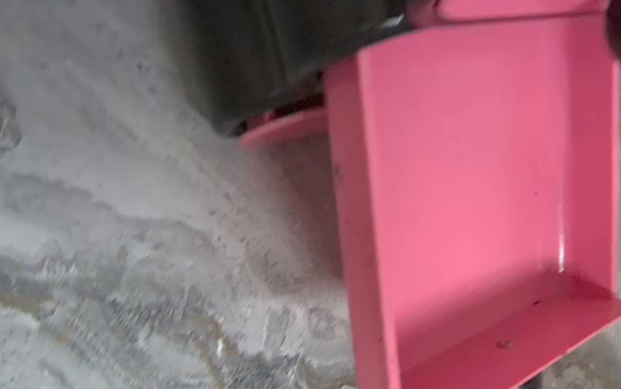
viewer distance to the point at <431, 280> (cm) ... 24.2
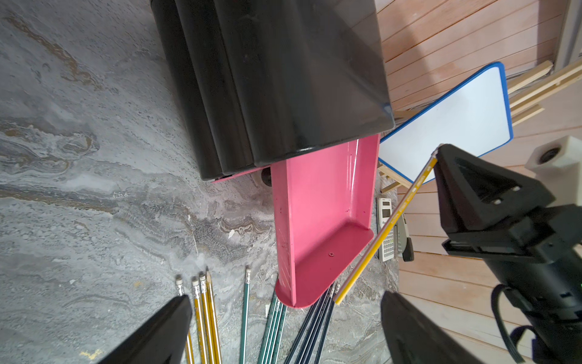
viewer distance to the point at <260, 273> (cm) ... 31.4
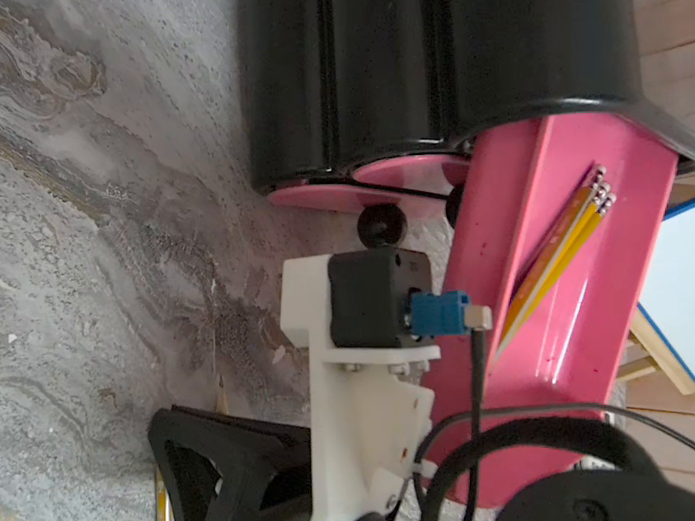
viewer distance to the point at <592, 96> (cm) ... 21.6
